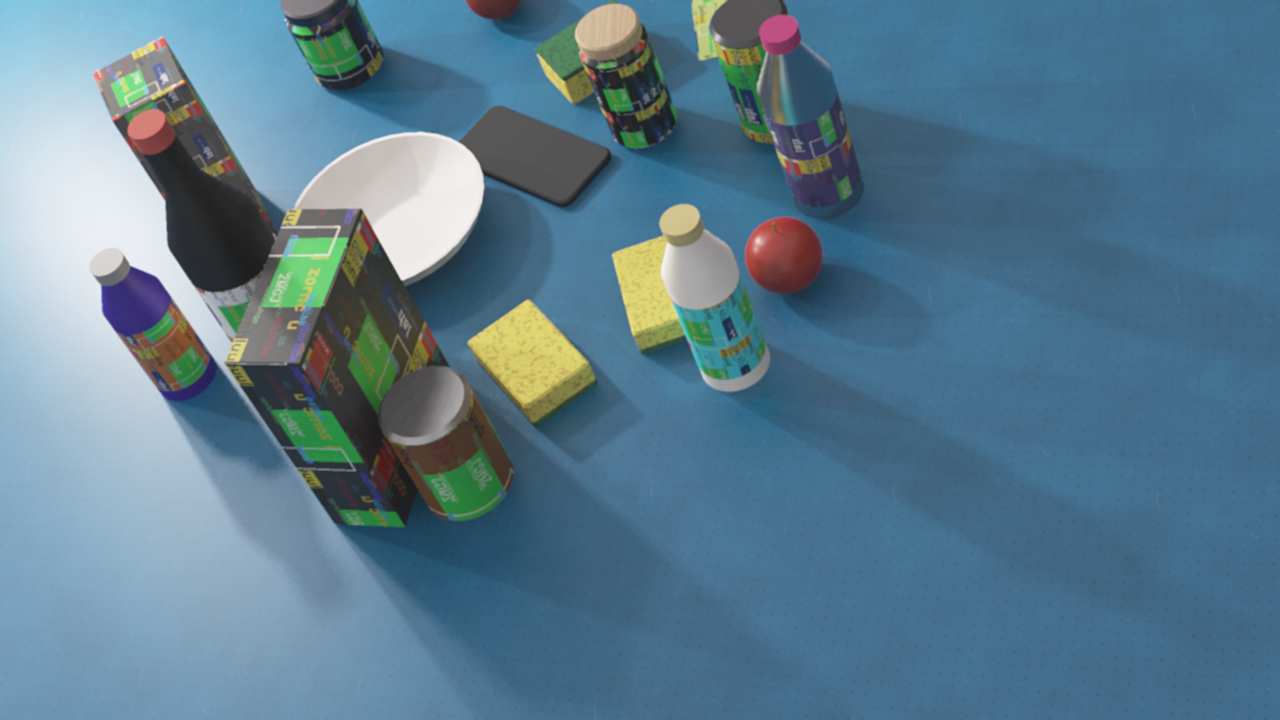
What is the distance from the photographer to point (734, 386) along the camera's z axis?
5.432 feet

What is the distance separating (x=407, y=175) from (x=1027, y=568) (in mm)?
702

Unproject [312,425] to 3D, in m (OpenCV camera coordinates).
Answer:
(-0.242, 0.048, 1.573)

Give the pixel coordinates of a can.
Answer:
(446, 443)

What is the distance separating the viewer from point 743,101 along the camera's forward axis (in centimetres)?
178.0

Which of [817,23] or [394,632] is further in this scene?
[817,23]

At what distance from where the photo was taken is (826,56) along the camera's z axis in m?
1.865

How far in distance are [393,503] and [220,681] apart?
188mm

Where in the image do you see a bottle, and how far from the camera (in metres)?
(152,327), 1.751 metres

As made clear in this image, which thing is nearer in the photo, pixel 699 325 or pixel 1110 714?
pixel 1110 714

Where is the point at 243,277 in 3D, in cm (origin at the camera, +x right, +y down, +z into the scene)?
(-31.0, -6.4, 166.2)

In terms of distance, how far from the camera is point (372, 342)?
1.610 metres

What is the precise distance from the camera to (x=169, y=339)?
5.802ft

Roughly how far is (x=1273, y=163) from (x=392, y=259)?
0.738m

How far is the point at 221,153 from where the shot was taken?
1.831 metres

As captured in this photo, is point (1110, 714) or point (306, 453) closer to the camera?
point (1110, 714)

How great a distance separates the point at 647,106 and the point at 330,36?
335 mm

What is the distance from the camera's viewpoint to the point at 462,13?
80.29 inches

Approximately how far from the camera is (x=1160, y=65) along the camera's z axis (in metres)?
1.749
